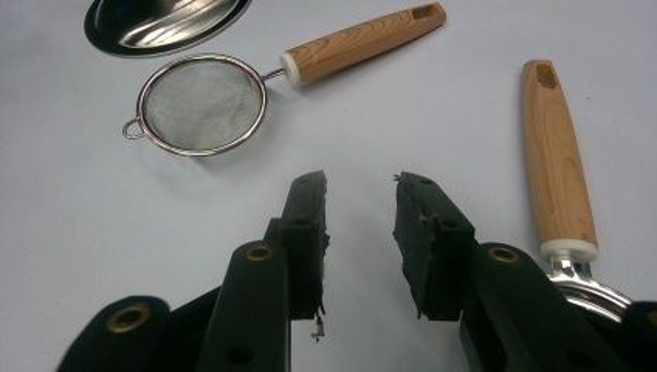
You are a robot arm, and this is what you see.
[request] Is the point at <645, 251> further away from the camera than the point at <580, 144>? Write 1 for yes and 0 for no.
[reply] 0
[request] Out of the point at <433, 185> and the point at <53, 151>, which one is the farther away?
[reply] point at <53, 151>
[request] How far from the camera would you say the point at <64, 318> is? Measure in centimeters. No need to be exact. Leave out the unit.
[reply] 16
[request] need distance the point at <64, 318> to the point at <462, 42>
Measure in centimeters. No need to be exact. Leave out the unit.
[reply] 28
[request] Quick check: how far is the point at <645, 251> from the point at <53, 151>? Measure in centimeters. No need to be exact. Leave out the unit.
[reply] 33
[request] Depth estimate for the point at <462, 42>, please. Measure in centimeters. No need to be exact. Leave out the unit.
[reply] 23
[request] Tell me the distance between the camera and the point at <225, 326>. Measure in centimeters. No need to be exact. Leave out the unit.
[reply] 5
